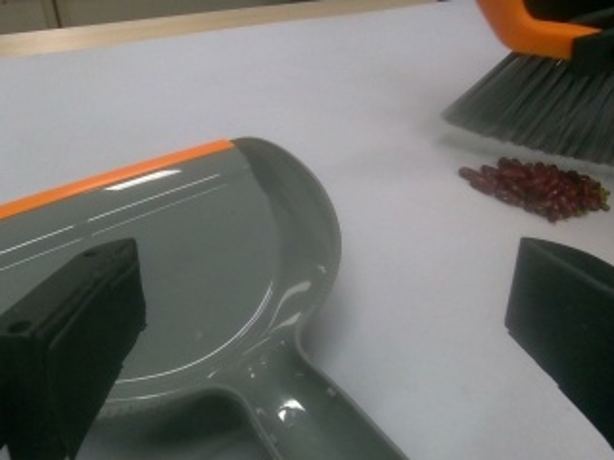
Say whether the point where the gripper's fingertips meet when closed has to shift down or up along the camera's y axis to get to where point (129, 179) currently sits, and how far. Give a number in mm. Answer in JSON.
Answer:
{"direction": "up", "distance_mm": 34}

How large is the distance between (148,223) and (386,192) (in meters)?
0.140

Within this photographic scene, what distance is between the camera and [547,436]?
16.6 centimetres

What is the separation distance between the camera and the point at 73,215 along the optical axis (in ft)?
0.637

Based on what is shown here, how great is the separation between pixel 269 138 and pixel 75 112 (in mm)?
129

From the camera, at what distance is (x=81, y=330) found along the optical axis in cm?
6.3

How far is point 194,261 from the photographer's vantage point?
0.627ft

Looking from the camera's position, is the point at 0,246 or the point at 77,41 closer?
the point at 0,246

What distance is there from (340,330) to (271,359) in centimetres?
3.6

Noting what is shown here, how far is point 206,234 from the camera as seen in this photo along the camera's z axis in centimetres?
20.5

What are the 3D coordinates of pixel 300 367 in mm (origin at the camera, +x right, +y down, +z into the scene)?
(-3, 52, 159)

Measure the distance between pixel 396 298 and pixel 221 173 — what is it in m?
0.118

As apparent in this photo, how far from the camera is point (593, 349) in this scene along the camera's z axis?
0.074 m

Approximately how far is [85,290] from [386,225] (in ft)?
0.619

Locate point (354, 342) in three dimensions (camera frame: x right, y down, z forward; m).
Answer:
(0.020, 0.048, 0.179)

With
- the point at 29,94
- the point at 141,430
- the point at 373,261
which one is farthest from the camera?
the point at 29,94

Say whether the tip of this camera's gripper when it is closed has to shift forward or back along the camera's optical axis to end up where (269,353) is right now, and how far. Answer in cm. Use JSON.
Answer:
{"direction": "forward", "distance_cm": 4.9}

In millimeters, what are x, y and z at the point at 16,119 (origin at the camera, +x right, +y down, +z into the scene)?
(-181, -69, 246)

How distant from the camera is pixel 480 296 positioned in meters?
0.211

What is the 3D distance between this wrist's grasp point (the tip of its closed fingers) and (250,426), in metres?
0.074

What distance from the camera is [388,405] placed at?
0.163 metres

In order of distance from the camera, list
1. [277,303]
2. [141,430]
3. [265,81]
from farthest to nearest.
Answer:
1. [265,81]
2. [277,303]
3. [141,430]

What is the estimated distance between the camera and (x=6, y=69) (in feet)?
0.926

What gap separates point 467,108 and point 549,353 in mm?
244

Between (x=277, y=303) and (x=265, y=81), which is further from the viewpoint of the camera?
(x=265, y=81)

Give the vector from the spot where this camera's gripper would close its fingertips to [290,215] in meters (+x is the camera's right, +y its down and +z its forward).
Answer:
(-0.012, -0.014, 0.104)

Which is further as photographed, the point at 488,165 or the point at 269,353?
the point at 488,165
